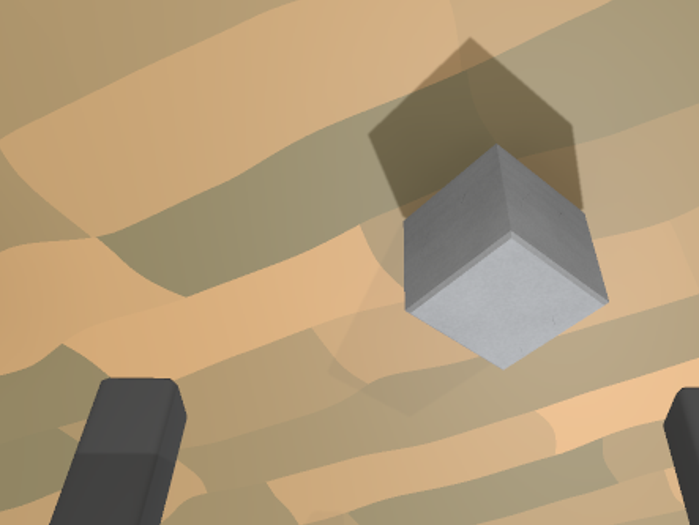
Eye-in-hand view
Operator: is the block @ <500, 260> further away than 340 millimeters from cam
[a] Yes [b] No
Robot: b
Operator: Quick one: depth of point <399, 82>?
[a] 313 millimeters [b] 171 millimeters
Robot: b
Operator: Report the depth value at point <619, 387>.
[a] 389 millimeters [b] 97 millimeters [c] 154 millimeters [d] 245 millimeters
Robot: d
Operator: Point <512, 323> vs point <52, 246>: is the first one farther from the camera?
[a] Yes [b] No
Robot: b
